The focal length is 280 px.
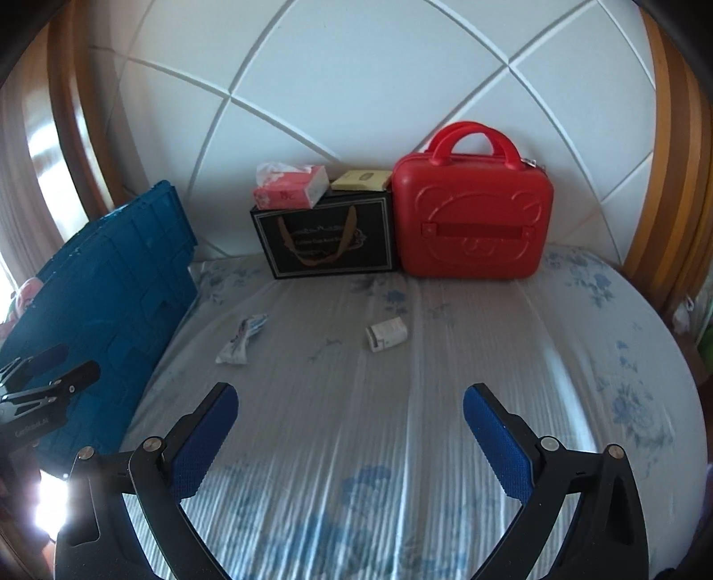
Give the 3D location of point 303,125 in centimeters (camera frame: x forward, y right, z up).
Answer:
(49.4, -10.2, 38.9)

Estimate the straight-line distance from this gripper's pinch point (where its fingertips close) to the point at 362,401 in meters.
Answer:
0.274

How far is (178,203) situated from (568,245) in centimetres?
98.4

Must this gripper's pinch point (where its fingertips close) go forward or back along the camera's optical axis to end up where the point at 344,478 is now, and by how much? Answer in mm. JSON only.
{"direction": "forward", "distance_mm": 175}

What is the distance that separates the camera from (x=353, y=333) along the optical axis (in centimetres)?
48.0

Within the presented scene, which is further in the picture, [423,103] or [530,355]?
[423,103]

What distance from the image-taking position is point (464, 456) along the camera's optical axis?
296mm

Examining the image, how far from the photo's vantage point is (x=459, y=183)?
0.385 m

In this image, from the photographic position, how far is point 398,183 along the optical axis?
431mm

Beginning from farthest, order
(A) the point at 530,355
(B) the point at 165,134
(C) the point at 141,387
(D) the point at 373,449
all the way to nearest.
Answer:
(B) the point at 165,134
(C) the point at 141,387
(A) the point at 530,355
(D) the point at 373,449

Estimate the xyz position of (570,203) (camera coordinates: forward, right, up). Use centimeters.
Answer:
(49.5, 55.7, 26.0)

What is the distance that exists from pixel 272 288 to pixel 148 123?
61.0 centimetres

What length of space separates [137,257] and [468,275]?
63.2cm

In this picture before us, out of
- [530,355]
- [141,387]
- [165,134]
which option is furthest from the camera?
[165,134]

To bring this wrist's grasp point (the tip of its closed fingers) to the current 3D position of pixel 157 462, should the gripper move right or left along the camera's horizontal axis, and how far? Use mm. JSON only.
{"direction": "left", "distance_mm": 57}

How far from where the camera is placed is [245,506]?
28.2 centimetres

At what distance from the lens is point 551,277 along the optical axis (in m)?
0.495

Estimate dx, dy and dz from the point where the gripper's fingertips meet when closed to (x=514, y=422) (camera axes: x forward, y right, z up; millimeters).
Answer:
(-53, 56, -4)

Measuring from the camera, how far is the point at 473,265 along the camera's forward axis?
48.3cm

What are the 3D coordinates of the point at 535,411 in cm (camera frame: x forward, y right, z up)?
(31.2, 26.8, -15.2)

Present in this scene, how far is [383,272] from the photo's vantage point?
58.8 centimetres

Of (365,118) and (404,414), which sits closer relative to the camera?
(404,414)

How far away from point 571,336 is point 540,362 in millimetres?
101

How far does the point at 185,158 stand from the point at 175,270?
0.336m

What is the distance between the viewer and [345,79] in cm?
41.4

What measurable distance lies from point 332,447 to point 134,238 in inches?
18.97

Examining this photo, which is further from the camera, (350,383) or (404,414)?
(350,383)
